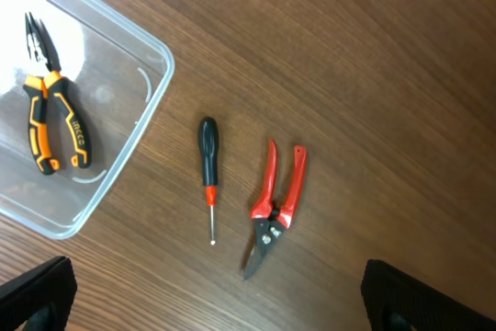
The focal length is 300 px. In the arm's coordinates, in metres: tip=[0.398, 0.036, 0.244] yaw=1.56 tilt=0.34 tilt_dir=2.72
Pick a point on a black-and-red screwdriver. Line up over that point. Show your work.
Black-and-red screwdriver: at (207, 130)
Going straight down, the gripper lands at: (189, 168)
Error right in the image ≈ 0.019 m
Error up in the image ≈ 0.045 m
Image right, in the arm's axes = (cos(yaw), sin(yaw)) = (cos(1.56), sin(1.56)) = (0.011, 1.000)
Image up, in the arm's axes = (-sin(yaw), cos(yaw)) = (-1.000, 0.011)
Move = error right · image right + error up · image up = 0.019 · (0.011, 1.000) + 0.045 · (-1.000, 0.011) = (-0.045, 0.019) m
Goal = tip + move = (0.398, 0.036) + (-0.045, 0.019) = (0.353, 0.055) m
Length of the move = √((-0.045)² + 0.019²) = 0.049 m
Lined up before the move (within 0.02 m)? 0.049 ≥ 0.02, so no
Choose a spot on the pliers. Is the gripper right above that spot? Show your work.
Pliers: at (272, 219)
Going straight down, the gripper lands at: (189, 168)
Error right in the image ≈ 0.097 m
Error up in the image ≈ -0.060 m
Image right, in the arm's axes = (cos(yaw), sin(yaw)) = (cos(1.56), sin(1.56)) = (0.011, 1.000)
Image up, in the arm's axes = (-sin(yaw), cos(yaw)) = (-1.000, 0.011)
Move = error right · image right + error up · image up = 0.097 · (0.011, 1.000) + (-0.060) · (-1.000, 0.011) = (0.061, 0.096) m
Goal = tip + move = (0.398, 0.036) + (0.061, 0.096) = (0.459, 0.132) m
Length of the move = √(0.061² + 0.096²) = 0.114 m
Lined up (within 0.02 m)? 0.114 ≥ 0.02, so no
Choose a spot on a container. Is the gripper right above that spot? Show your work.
Container: at (115, 60)
Going straight down, the gripper lands at: (189, 168)
Error right in the image ≈ -0.080 m
Error up in the image ≈ 0.120 m
Image right, in the arm's axes = (cos(yaw), sin(yaw)) = (cos(1.56), sin(1.56)) = (0.011, 1.000)
Image up, in the arm's axes = (-sin(yaw), cos(yaw)) = (-1.000, 0.011)
Move = error right · image right + error up · image up = -0.080 · (0.011, 1.000) + 0.120 · (-1.000, 0.011) = (-0.121, -0.079) m
Goal = tip + move = (0.398, 0.036) + (-0.121, -0.079) = (0.277, -0.043) m
Length of the move = √((-0.121)² + (-0.079)²) = 0.145 m
Lined up (within 0.02 m)? 0.145 ≥ 0.02, so no
